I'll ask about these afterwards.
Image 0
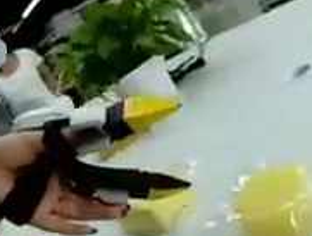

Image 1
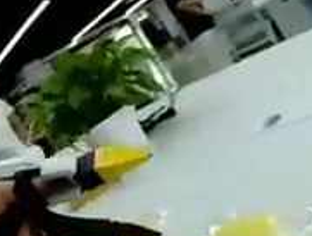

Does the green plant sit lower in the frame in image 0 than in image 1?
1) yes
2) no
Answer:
2
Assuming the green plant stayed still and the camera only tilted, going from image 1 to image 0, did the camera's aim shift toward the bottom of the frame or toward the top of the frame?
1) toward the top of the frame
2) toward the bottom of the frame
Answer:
2
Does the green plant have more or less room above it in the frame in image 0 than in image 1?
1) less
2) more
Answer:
1
